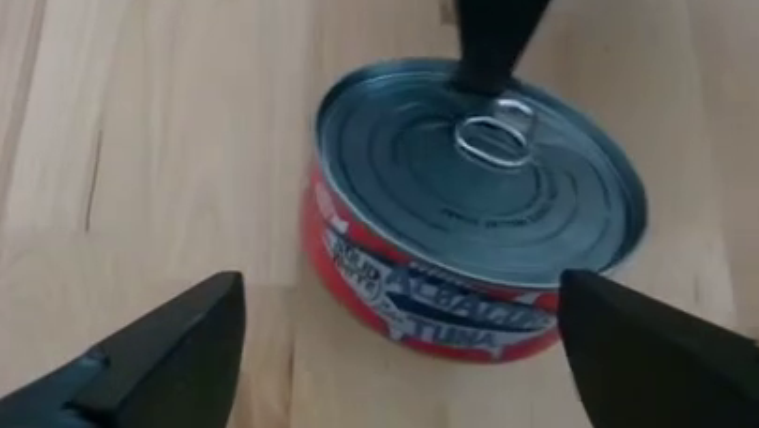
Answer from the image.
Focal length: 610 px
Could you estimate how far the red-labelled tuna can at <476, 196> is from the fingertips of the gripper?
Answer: approximately 59mm
